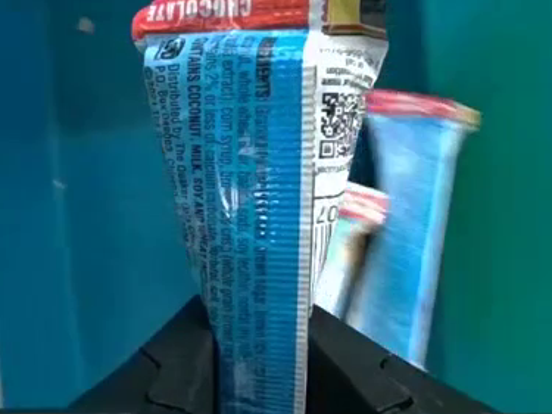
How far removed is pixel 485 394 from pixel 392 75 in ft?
0.462

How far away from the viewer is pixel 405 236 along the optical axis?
0.634 ft

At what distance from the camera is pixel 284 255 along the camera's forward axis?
7.1cm

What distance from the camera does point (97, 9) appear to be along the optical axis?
0.199m

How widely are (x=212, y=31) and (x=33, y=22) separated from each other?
154 millimetres

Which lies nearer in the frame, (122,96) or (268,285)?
(268,285)

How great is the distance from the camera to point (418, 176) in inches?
7.83

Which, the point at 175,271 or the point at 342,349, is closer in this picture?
the point at 342,349

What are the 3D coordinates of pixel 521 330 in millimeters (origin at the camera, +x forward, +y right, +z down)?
(185, 89, 46)

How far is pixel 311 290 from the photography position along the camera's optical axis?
74 mm

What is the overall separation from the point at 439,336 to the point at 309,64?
19.2cm

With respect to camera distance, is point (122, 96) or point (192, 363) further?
point (122, 96)

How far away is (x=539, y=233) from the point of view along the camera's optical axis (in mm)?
176

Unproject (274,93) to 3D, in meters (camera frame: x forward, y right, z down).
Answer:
(0.066, 0.000, -0.015)

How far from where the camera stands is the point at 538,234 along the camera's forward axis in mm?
176

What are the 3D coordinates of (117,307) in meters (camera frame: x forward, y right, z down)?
(0.197, -0.069, 0.043)

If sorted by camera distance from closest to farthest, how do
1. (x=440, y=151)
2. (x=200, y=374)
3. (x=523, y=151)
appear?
(x=200, y=374)
(x=523, y=151)
(x=440, y=151)

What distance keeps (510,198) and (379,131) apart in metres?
0.055

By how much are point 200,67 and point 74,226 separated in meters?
0.149

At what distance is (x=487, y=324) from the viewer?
20.1cm

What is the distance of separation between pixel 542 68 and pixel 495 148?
3.2 cm

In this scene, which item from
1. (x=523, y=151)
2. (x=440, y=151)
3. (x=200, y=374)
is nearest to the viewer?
(x=200, y=374)

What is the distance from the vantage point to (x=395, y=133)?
0.675 feet
